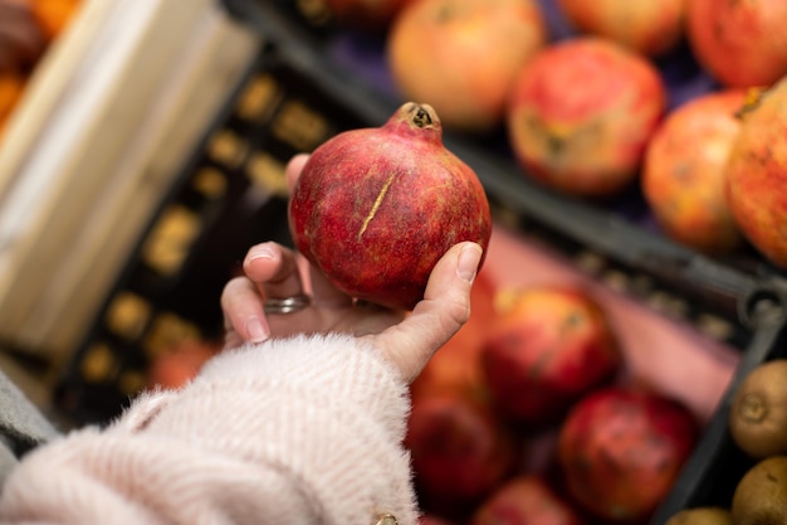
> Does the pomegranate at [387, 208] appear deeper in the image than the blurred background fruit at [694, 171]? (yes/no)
no
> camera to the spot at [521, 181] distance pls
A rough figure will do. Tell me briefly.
The depth of the spot at [521, 181] is 31in.
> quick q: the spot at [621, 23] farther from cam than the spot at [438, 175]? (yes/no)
yes
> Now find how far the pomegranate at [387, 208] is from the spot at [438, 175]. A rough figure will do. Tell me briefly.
The pomegranate at [387, 208] lies at a distance from the spot at [438, 175] of about 1in.
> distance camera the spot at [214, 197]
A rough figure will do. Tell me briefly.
In this image, the depth of the spot at [214, 197] is roughly 37in.
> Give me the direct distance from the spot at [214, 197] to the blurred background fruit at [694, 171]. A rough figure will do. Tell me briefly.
Between the spot at [214, 197] and the blurred background fruit at [694, 171], the distance is 17in.
